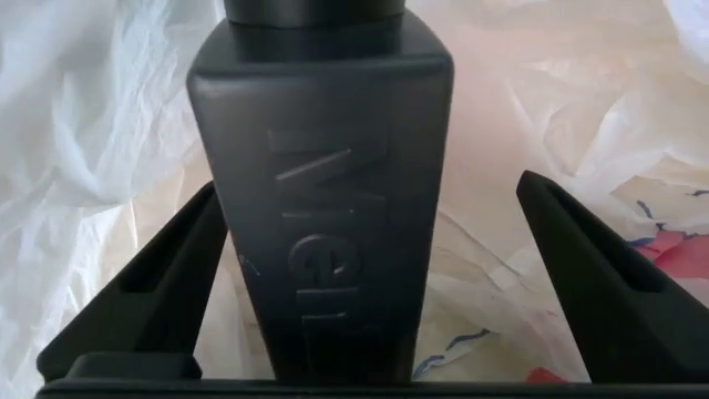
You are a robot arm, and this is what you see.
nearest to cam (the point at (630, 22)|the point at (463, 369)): the point at (463, 369)
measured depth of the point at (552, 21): 6.4 inches
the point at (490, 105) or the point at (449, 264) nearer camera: the point at (449, 264)
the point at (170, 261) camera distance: 3.4 inches
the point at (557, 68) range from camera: 7.1 inches
